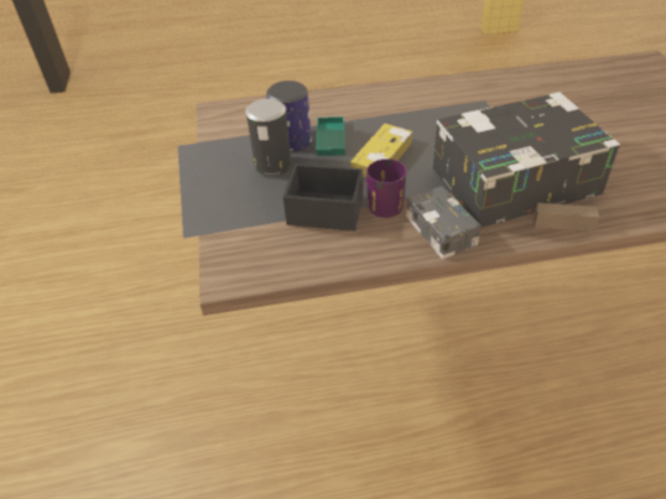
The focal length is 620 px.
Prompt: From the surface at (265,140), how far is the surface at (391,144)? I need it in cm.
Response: 22.9

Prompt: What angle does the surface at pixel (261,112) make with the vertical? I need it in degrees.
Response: 88

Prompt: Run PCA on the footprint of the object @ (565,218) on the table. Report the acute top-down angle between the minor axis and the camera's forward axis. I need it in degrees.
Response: 8

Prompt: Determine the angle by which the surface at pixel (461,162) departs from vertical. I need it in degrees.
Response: 0

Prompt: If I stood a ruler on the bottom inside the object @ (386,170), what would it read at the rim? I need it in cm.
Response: 6.9

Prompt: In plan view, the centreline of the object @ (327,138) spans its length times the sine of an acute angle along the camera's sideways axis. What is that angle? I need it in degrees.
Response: 2

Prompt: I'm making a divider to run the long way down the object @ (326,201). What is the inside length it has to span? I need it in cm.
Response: 10.4

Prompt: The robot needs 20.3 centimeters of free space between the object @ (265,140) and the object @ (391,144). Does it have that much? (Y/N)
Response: N.

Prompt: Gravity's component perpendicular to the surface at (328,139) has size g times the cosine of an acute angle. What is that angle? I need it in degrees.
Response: 0

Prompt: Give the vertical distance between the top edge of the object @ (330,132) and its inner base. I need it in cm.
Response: 1.3

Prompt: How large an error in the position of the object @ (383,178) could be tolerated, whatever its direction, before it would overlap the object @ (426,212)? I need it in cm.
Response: 1.2

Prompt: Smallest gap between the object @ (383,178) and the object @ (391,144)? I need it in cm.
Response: 3.2

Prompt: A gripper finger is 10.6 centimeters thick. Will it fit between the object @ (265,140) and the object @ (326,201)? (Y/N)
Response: N.

